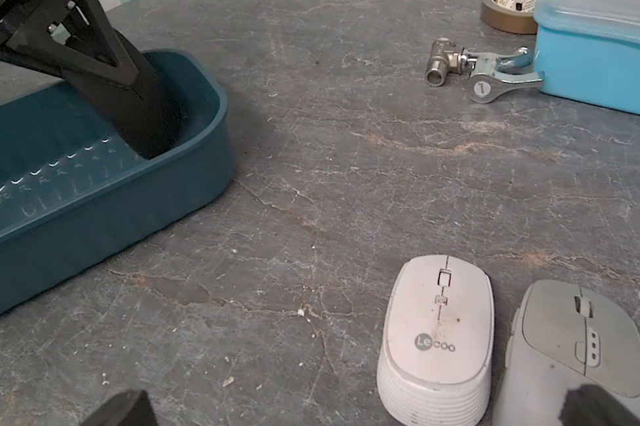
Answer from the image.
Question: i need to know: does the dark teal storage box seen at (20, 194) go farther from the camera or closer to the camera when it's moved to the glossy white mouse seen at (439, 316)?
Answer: Closer.

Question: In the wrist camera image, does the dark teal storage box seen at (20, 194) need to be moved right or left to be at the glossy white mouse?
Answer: Right.

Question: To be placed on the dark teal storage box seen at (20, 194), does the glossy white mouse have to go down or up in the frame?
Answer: Up.

